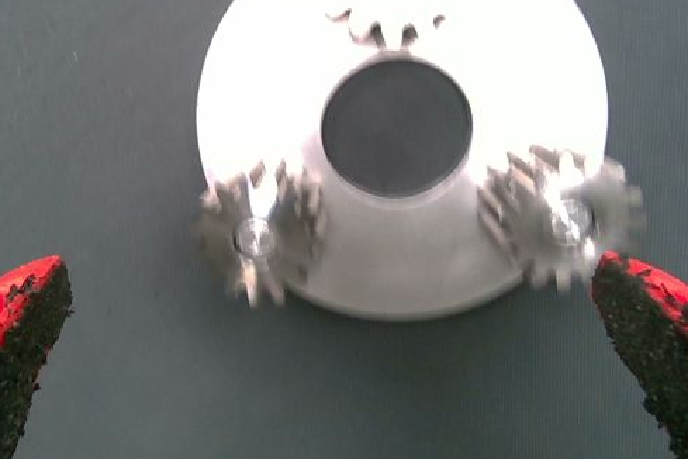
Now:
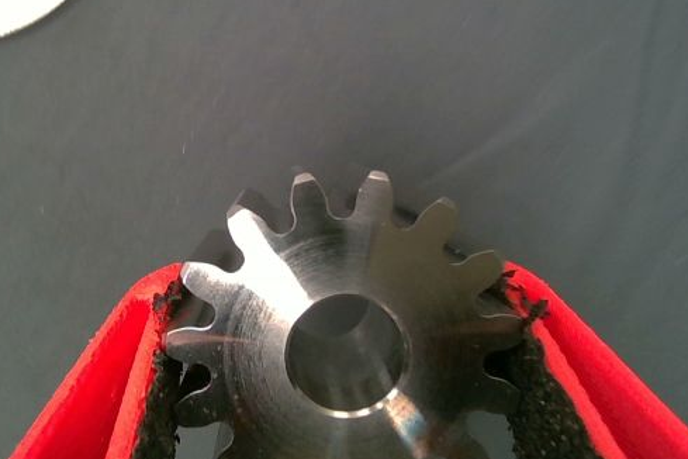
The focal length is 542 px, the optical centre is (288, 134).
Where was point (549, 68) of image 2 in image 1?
out of view
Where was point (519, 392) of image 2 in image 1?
on the gripper
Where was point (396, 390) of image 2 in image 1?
moved
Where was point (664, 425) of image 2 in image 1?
on the gripper
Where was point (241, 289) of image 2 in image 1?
moved
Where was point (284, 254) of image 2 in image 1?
moved
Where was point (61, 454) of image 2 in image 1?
on the gripper
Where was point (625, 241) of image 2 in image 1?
out of view
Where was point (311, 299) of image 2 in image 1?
moved
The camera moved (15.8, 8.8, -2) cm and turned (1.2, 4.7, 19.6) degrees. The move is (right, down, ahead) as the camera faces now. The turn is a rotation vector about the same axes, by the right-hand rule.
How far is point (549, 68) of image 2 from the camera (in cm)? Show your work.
In image 1: out of view, so can't triangulate
Depth ≈ 24.0 cm
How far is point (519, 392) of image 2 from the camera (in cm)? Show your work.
In image 1: it moves with the camera, so can't triangulate
Depth ≈ 7.6 cm
